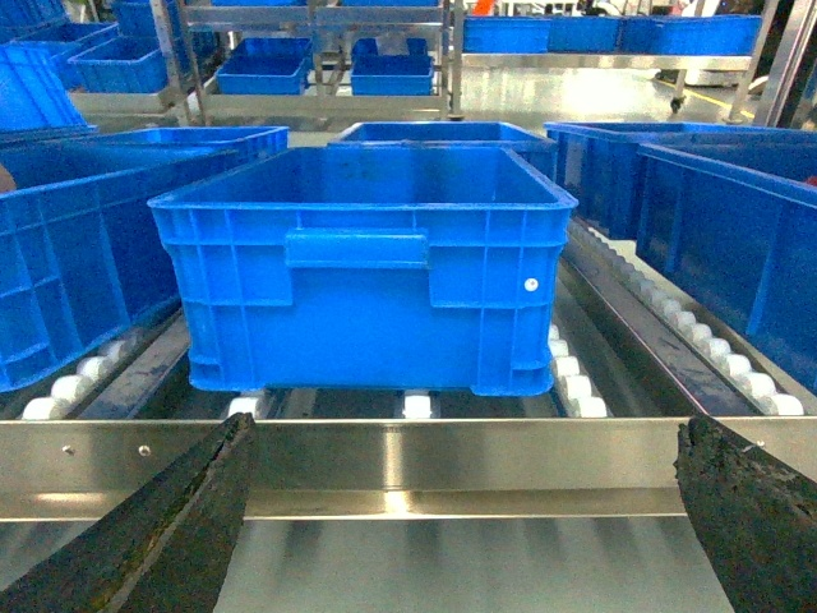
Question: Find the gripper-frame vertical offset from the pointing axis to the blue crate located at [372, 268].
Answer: 93 mm down

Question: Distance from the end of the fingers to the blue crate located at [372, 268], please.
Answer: approximately 295 mm

